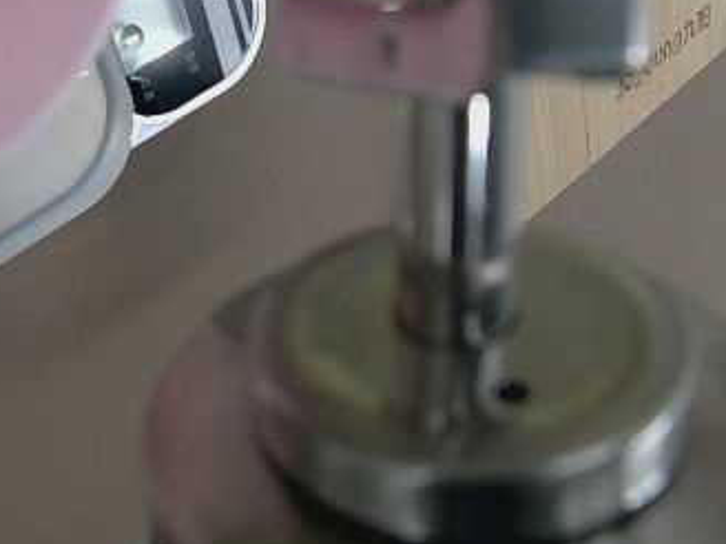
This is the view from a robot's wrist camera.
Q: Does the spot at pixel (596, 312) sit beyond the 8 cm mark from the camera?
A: Yes
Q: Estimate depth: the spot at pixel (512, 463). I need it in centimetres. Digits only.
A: 11.6
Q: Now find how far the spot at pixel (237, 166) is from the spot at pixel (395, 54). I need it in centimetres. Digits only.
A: 18.6
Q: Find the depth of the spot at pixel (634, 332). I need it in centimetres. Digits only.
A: 13.7
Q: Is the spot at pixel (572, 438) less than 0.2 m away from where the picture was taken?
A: Yes
